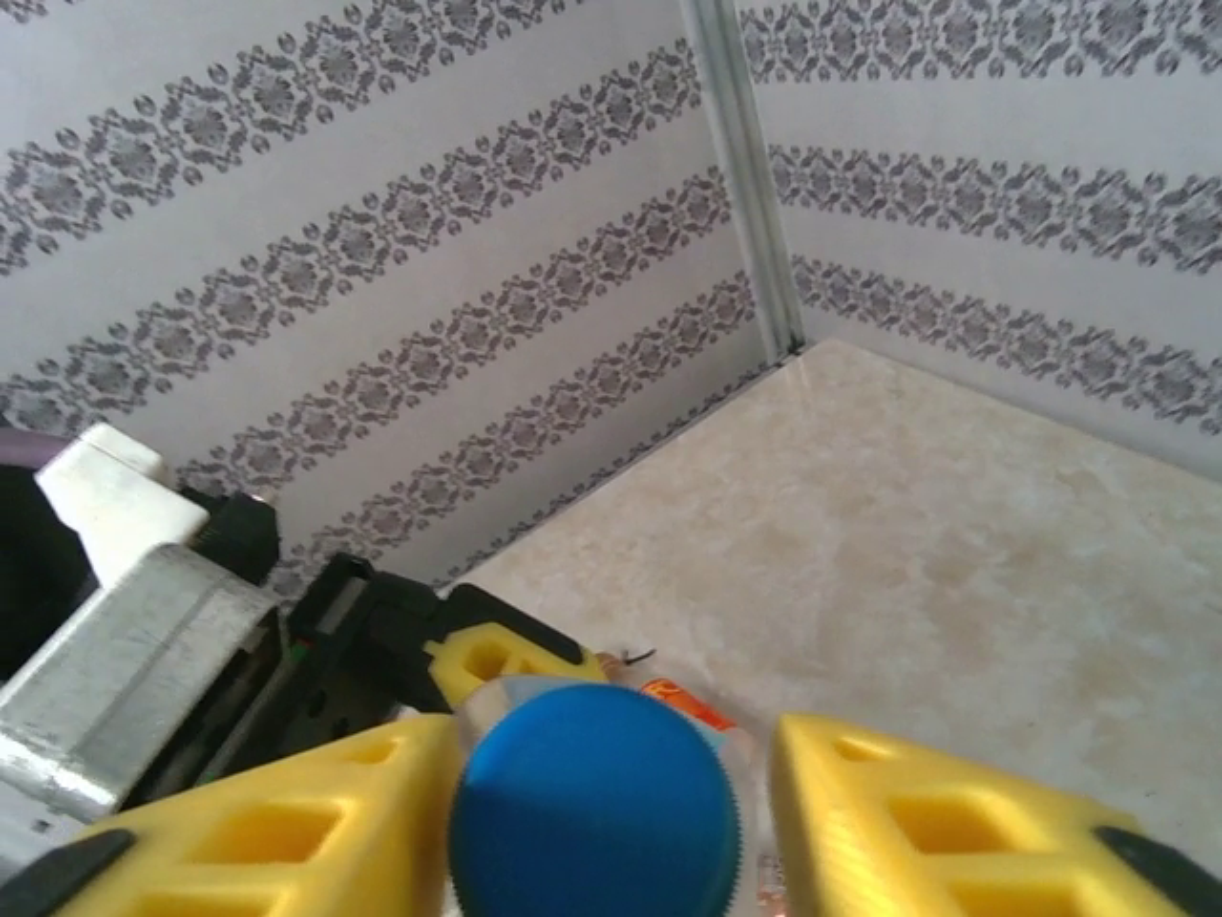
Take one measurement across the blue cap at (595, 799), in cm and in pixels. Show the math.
True size: about 2.9 cm
Edges: (455, 799), (736, 799)
Size in the image = 736 - 455 = 281 px
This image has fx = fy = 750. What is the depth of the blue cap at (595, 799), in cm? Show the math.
Distance from the camera = focal length * true size / size in the image = 750 * 2.9 / 281 = 7.7 cm
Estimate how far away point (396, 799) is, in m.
0.071
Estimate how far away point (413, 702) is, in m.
0.208
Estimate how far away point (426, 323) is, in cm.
74.8
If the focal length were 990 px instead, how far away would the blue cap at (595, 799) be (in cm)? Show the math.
Distance from the camera = focal length * true size / size in the image = 990 * 2.9 / 281 = 10.2 cm
